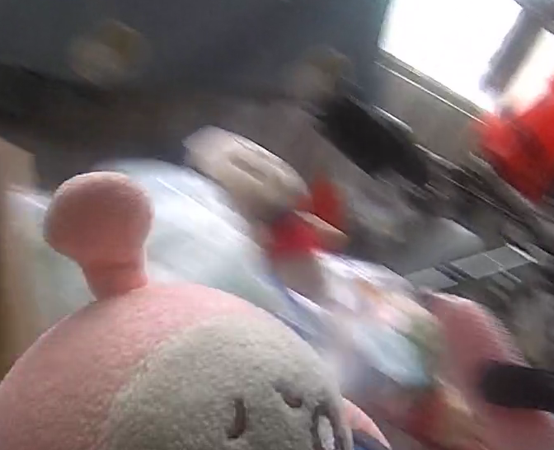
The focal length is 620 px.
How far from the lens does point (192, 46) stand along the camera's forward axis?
1.650 m

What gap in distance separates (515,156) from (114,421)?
1.608 meters

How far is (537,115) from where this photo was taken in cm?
151.1

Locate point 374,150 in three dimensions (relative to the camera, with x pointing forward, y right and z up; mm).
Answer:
(1445, 233, 178)

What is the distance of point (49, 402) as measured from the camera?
0.320 feet

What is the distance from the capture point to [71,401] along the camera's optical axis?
9.7 cm

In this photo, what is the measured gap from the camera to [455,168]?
169.0 centimetres

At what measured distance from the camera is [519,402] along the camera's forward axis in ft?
0.838

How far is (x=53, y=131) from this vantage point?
5.579 ft

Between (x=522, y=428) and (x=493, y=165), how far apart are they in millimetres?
1420

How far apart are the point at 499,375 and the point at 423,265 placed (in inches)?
40.86

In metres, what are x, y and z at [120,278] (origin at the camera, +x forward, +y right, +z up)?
(0.120, -0.031, -0.010)

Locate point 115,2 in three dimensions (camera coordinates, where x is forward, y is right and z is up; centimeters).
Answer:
(150.9, -40.0, 59.7)

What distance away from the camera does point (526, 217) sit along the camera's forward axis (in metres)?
1.437

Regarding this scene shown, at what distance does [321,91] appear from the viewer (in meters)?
1.795

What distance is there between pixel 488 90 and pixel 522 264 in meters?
0.928
